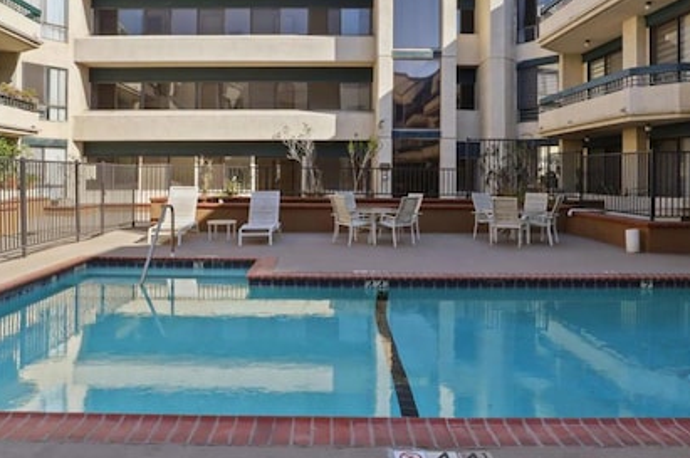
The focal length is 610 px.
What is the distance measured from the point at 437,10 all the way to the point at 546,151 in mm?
7261

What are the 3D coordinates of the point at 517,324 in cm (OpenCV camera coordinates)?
(218, 120, 798)

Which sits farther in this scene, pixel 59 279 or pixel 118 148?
pixel 118 148

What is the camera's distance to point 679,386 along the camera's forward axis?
19.3 ft

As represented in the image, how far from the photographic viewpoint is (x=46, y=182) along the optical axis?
492 inches

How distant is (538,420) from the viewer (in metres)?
3.98

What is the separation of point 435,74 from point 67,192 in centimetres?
1591

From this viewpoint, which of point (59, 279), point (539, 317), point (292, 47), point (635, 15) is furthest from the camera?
point (292, 47)

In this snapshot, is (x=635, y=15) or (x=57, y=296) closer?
(x=57, y=296)

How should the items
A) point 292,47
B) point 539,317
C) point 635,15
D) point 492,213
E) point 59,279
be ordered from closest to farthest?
1. point 539,317
2. point 59,279
3. point 492,213
4. point 635,15
5. point 292,47

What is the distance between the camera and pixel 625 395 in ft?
18.6

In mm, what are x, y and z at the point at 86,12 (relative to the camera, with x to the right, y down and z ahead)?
(-11508, -9630, 25843)

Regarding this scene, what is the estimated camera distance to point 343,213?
13.8 meters

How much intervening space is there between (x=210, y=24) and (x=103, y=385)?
931 inches

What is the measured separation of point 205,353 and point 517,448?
395cm

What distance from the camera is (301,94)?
87.3 feet

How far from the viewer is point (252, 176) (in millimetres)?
23190

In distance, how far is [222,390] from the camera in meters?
5.52

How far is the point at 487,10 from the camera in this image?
25161mm

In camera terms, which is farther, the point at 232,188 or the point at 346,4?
the point at 346,4

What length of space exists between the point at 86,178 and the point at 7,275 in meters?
7.24

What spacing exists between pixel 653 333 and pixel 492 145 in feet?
55.0

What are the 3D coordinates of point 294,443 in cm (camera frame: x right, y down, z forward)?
(-29, 120, 350)
